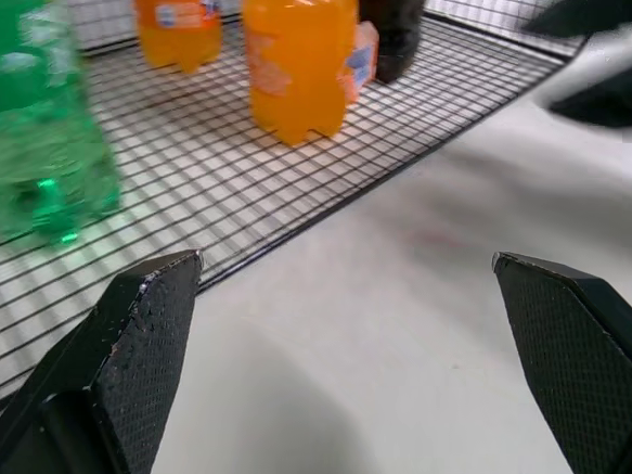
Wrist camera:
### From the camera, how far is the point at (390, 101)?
The point at (390, 101) sits about 30.6 cm away.

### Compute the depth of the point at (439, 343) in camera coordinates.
It's roughly 16.4 cm from the lens.

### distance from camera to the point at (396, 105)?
Somewhere near 30.2 cm.

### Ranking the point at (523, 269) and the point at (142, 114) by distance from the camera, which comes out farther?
I'd go with the point at (142, 114).

